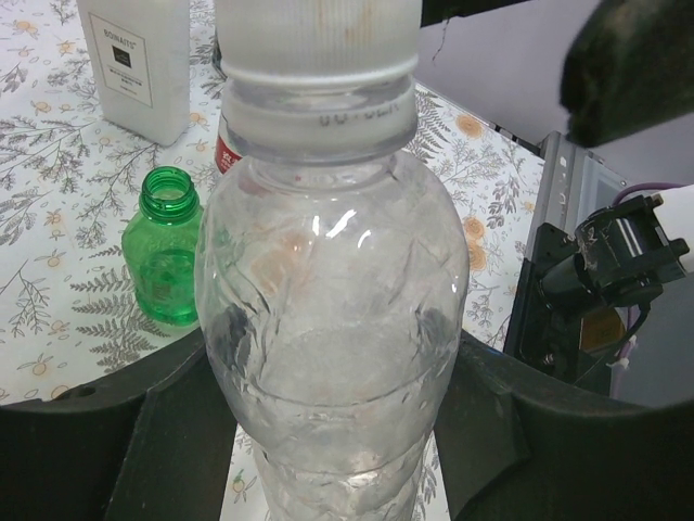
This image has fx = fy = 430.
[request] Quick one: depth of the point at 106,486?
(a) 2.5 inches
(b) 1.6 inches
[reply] a
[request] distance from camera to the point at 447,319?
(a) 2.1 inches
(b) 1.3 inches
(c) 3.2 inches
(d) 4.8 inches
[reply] c
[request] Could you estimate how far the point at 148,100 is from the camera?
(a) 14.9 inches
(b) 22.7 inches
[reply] a
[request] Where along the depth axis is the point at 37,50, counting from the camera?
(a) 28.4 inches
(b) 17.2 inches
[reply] b
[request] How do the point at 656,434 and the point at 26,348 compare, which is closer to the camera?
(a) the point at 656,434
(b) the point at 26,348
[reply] a
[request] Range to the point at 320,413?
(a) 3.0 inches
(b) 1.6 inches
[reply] a
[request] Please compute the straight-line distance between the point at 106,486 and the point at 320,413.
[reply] 1.4 inches.
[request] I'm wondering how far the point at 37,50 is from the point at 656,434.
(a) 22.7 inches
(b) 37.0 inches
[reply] a
